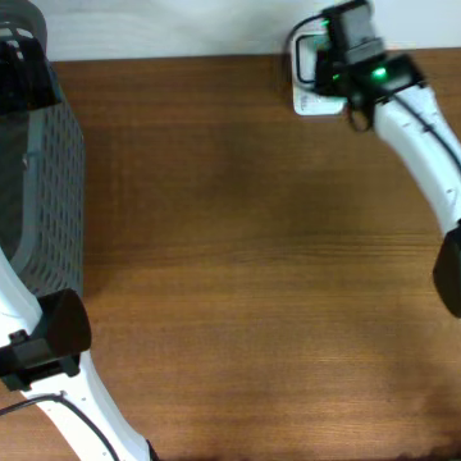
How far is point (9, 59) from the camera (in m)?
0.559
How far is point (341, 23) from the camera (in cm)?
69.8
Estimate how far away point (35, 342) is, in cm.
46.3
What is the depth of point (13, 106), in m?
0.568
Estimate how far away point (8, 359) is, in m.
0.524
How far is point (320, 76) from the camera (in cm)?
82.9
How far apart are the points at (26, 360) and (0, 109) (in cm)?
25.5
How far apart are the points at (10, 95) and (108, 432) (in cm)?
35.5
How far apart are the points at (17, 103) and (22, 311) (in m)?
0.220
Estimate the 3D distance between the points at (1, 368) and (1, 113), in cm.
24.3
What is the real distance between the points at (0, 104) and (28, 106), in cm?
2.6
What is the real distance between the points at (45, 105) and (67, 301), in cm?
20.2
